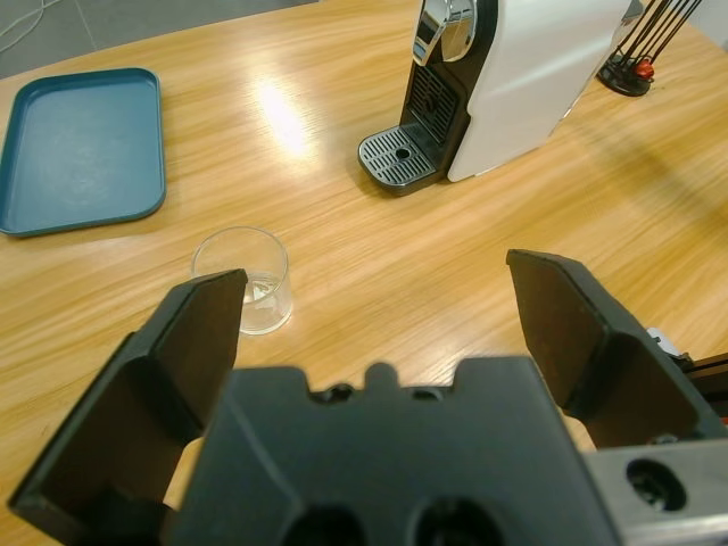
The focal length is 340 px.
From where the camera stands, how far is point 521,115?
0.382 meters

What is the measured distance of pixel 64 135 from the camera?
1.280 ft

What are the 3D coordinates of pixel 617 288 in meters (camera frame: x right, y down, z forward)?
(0.296, -0.008, 0.406)

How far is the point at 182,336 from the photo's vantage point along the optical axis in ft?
0.276

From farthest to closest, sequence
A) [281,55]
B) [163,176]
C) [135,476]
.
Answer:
[281,55], [163,176], [135,476]

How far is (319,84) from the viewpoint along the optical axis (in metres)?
0.483

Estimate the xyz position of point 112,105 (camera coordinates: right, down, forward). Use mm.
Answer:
(-326, -238, 417)

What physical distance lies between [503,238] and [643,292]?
0.596ft

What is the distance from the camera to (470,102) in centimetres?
32.5

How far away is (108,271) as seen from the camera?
1.098 ft

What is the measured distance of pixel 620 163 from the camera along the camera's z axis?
19.60 inches

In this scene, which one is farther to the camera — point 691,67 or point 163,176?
point 691,67

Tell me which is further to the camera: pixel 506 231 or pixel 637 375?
pixel 506 231

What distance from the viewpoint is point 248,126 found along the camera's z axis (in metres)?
0.434

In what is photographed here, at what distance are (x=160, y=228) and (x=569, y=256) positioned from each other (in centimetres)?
47.3

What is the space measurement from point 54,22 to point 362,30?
6.383 ft

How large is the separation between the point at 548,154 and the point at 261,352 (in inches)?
18.59

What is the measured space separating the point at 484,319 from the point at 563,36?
278mm

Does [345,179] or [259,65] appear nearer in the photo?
[345,179]

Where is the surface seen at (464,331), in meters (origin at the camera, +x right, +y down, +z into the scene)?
(0.099, 0.039, 0.358)

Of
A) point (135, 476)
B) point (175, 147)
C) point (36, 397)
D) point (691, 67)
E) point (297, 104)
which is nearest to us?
point (135, 476)

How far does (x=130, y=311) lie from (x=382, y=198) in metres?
0.294

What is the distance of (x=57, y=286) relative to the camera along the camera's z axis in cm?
32.2
